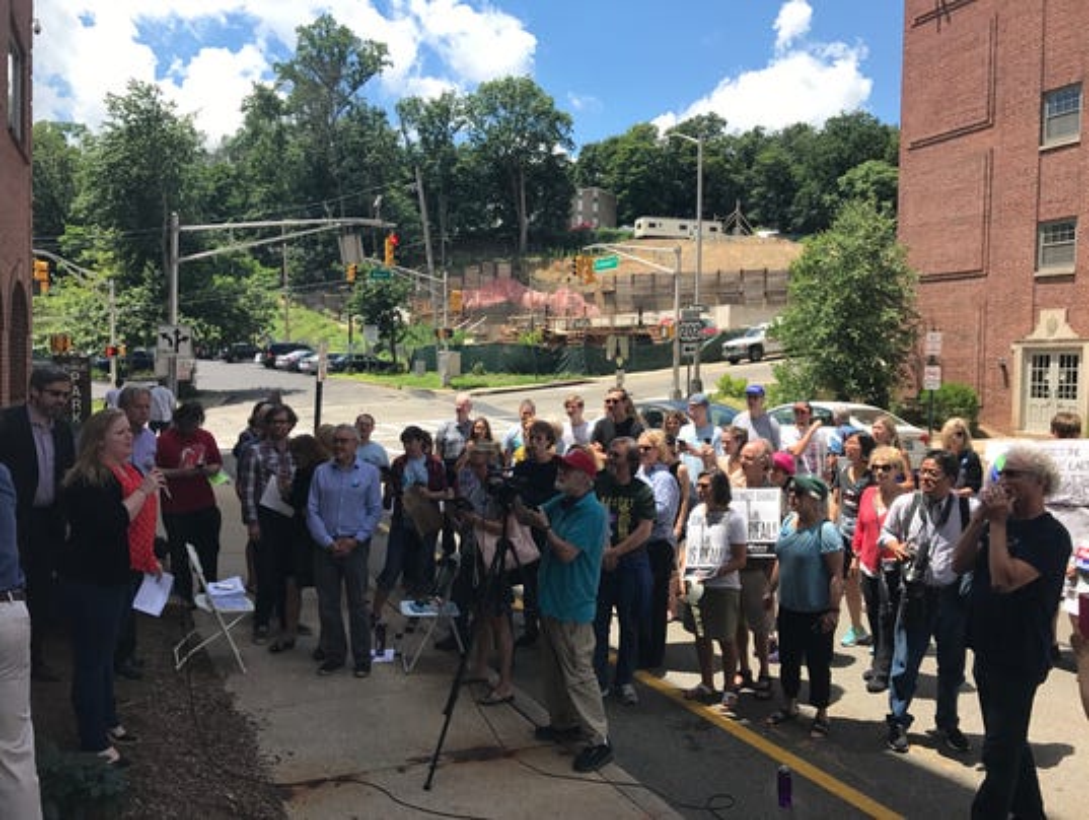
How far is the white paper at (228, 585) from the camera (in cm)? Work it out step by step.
Edge pixels: (207, 589), (244, 584)
Actual size ~ 28.9 cm
Apparent size = sqrt((244 - 207)**2 + (589 - 584)**2) = 37 px
Focal length ~ 930 px
Depth = focal length * actual size / apparent size = 930 * 28.9 / 37 = 726.4 cm
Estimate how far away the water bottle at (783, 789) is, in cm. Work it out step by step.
Edge pixels: (784, 766), (784, 808)
Actual size ~ 18.4 cm
Apparent size = 808 - 766 = 42 px
Depth = focal length * actual size / apparent size = 930 * 18.4 / 42 = 407.4 cm
